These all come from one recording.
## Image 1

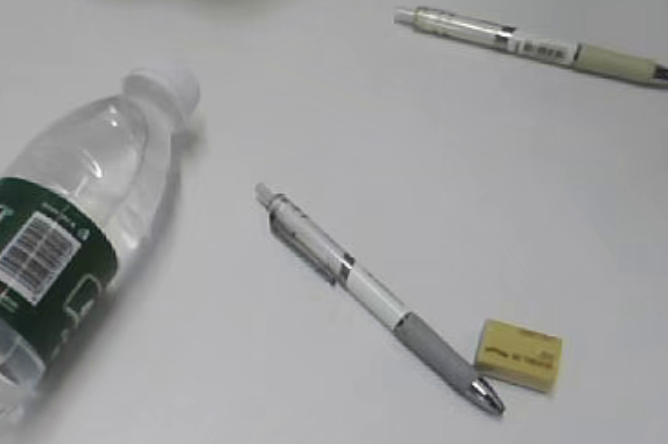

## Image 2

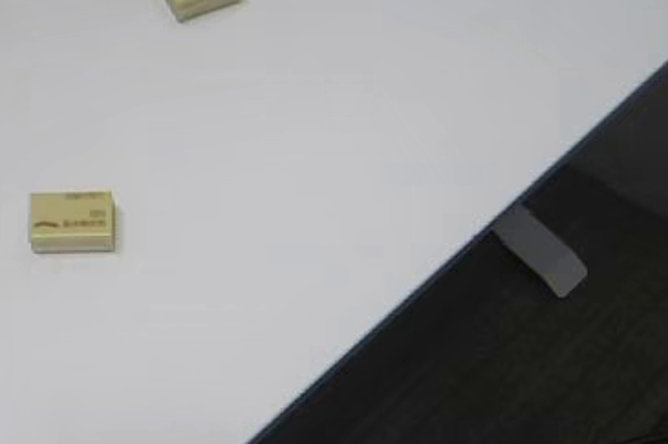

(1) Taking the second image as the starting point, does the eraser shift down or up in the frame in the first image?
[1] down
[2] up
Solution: 1
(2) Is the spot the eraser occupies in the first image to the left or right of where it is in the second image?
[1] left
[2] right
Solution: 2
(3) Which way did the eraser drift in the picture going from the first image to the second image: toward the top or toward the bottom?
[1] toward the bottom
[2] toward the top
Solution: 2
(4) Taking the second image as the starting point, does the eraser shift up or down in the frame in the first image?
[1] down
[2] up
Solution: 1
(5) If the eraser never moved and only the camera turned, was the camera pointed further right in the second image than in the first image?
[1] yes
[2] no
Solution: 1
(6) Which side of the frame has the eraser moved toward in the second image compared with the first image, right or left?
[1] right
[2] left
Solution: 2
